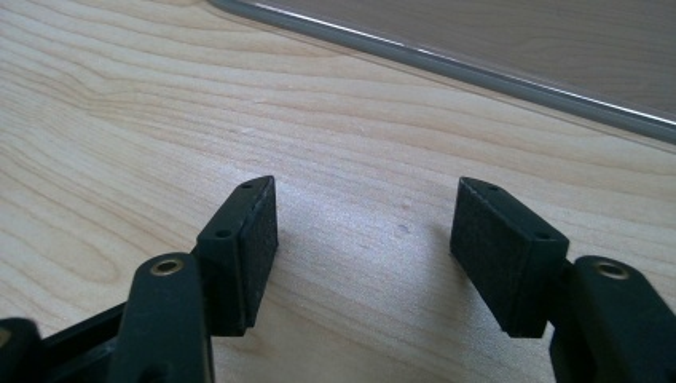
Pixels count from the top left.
Is the spot at pixel [96, 227] farther from the camera than the spot at pixel [42, 75], or is it the other way around?
[A] the spot at pixel [42, 75]
[B] the spot at pixel [96, 227]
[A]
dist the spot at pixel [633, 273] to the spot at pixel [585, 32]?
[A] 9.4 centimeters
[B] 14.0 centimeters
[B]
How much distance separates the camera from the spot at pixel [247, 281]?
[A] 14.4 centimeters
[B] 6.8 centimeters
[B]
